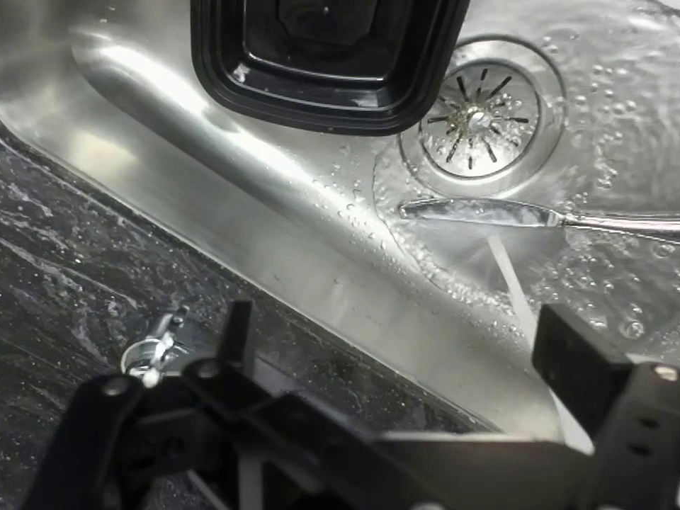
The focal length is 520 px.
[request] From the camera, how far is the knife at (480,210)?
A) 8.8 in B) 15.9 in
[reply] B)
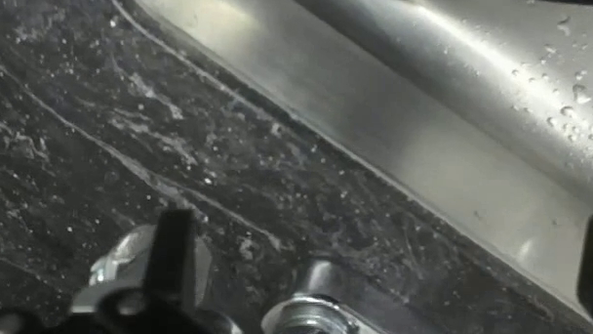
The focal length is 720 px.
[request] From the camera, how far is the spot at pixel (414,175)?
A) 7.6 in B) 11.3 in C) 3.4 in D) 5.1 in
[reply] B)
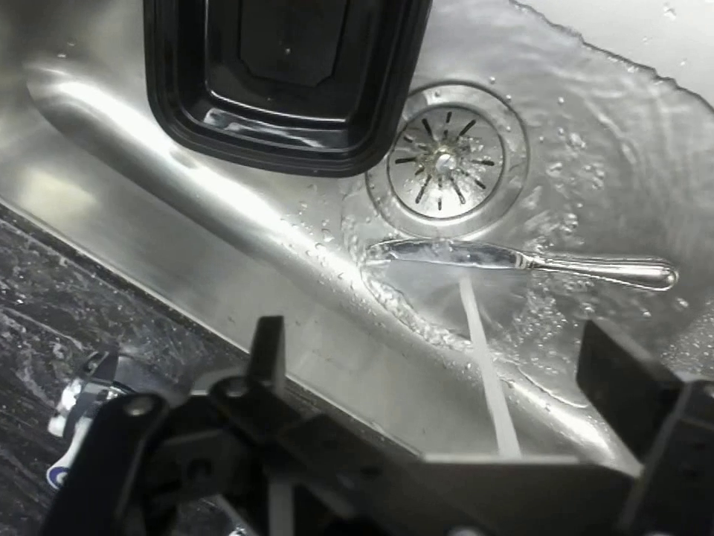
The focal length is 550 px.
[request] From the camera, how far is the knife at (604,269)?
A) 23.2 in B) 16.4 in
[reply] B)
